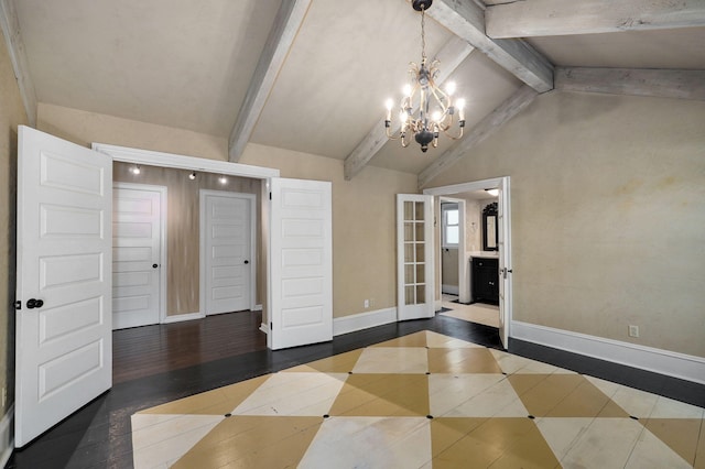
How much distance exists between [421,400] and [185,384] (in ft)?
7.31

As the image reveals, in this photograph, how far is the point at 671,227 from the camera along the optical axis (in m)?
3.34

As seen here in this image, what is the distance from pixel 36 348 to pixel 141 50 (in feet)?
8.00

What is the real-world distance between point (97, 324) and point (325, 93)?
3183mm

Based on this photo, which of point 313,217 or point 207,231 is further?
point 207,231

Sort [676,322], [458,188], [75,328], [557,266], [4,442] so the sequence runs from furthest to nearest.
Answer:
[458,188] → [557,266] → [676,322] → [75,328] → [4,442]

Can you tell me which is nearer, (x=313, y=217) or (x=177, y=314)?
(x=313, y=217)

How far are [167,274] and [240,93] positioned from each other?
11.8ft

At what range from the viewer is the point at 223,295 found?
607 centimetres

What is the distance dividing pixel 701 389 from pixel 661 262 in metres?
1.20

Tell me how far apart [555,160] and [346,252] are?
3.06 meters

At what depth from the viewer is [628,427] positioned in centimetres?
240

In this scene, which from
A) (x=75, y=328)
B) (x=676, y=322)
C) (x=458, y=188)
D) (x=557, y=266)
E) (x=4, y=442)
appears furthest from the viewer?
(x=458, y=188)

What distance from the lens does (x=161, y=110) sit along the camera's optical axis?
3293mm

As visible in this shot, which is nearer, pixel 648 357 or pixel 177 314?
pixel 648 357

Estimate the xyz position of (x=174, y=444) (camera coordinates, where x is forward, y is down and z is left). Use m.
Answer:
(2.24, 1.44, 1.22)

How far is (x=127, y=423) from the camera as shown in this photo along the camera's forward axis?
2.50 m

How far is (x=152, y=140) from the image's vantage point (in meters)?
3.41

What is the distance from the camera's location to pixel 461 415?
102 inches

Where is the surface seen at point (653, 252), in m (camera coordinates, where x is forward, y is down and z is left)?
(3.45, 0.19, -3.17)

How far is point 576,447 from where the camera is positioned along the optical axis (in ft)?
7.16

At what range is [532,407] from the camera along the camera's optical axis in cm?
269

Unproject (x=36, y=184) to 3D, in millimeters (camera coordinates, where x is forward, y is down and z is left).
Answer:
(2369, -362, 2282)
